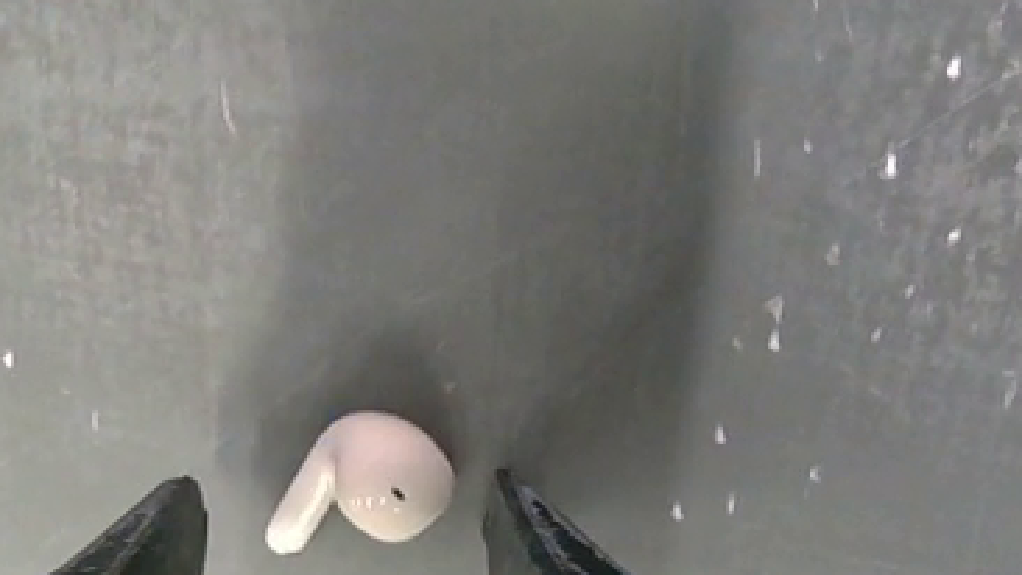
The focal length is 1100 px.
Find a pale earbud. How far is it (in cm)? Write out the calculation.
Location: (378, 467)
Edge pixels: (292, 486), (450, 470)
Apparent span = √((450 − 292)² + (486 − 470)²) = 159 px
Real span ≈ 2.3 cm
Distance from the camera = focal length × real span ÷ apparent span = 1100 × 2.3 ÷ 159 = 15.9 cm
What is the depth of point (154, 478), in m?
0.17
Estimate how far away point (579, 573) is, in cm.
10.7
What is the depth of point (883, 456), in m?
0.14
